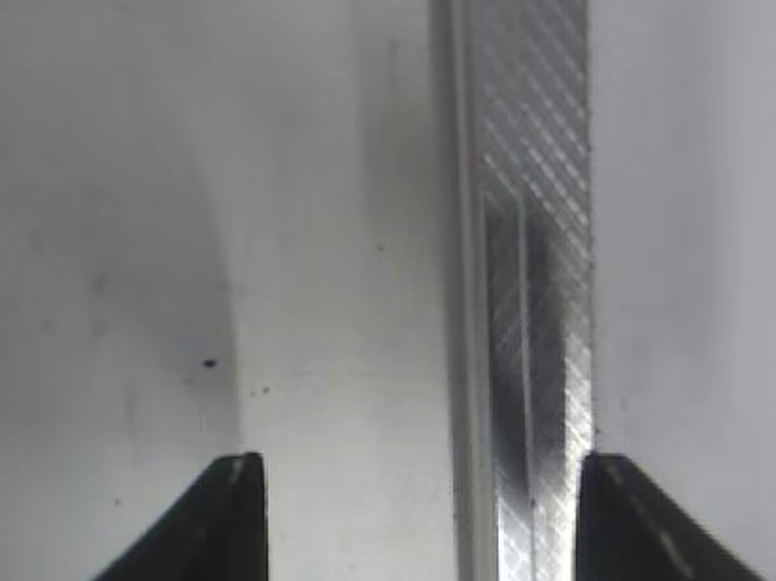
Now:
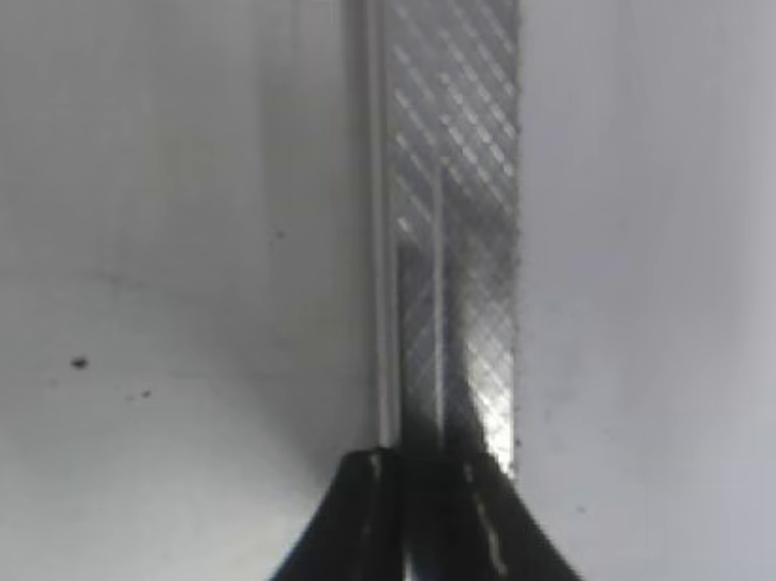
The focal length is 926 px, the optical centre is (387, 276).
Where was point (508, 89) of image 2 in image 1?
[580, 114]
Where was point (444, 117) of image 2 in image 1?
[525, 140]
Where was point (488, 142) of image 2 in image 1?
[563, 160]
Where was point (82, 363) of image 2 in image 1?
[212, 363]
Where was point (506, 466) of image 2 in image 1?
[583, 456]
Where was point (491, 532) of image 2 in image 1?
on the gripper
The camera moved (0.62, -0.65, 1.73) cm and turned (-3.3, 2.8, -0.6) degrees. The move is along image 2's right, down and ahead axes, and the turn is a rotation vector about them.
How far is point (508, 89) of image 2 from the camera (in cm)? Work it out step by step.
In image 1: (580, 114)
Lens distortion: small
With the camera's turn undone = (580, 114) rotated by (3.3, -2.8, 0.6) degrees = (537, 62)
Disparity in x = 537 - 508 = 29 px
Pixels from centre = 537 - 387 = 150 px
Depth = (focal length * move right - pixels from centre * move ahead) / disparity = (926 * 0.62 - 150 * 1.73) / 29 = (574.12 - 259.5) / 29 = 314.62 / 29 = 10.8 cm
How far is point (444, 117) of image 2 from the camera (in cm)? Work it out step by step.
In image 1: (525, 140)
Lens distortion: small
With the camera's turn undone = (525, 140) rotated by (3.3, -2.8, 0.6) degrees = (482, 87)
Disparity in x = 482 - 444 = 38 px
Pixels from centre = 482 - 387 = 95 px
Depth = (focal length * move right - pixels from centre * move ahead) / disparity = (926 * 0.62 - 95 * 1.73) / 38 = (574.12 - 164.35) / 38 = 409.77 / 38 = 10.8 cm
